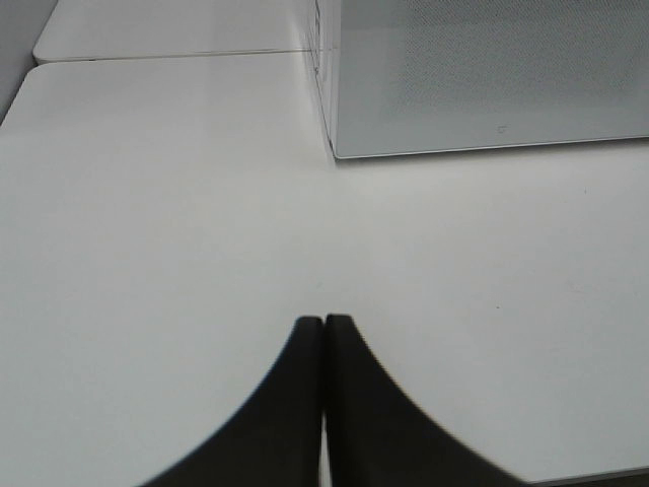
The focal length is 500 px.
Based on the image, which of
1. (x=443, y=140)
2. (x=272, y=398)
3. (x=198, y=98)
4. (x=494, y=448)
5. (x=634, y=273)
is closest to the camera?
(x=272, y=398)

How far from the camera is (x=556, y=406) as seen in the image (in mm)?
361

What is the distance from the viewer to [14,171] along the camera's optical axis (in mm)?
536

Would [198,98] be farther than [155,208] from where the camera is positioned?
Yes

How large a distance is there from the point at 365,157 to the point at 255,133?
5.28 inches

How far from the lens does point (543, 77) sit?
0.478 meters

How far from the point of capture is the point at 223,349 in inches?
15.45

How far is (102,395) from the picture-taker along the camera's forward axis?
368mm

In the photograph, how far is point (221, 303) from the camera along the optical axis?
0.421 metres

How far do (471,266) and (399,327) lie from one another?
0.094 metres

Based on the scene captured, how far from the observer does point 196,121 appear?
0.596m

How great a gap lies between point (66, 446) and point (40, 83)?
49.2cm

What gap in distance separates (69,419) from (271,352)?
0.483ft

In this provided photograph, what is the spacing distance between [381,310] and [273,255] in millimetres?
111

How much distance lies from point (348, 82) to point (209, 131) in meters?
0.200

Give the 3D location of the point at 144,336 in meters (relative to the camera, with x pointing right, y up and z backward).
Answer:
(-0.142, -0.091, -0.400)

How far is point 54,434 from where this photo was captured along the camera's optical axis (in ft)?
1.143

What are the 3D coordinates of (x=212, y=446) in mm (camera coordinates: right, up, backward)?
(-15, -30, -67)

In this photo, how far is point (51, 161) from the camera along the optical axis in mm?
547

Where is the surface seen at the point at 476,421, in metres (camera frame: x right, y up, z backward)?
(0.108, -0.140, -0.354)

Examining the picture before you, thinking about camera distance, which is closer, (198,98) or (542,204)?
(542,204)

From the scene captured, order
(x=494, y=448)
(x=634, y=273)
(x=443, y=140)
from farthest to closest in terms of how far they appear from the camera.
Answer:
(x=443, y=140)
(x=634, y=273)
(x=494, y=448)

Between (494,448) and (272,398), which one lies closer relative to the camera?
(272,398)
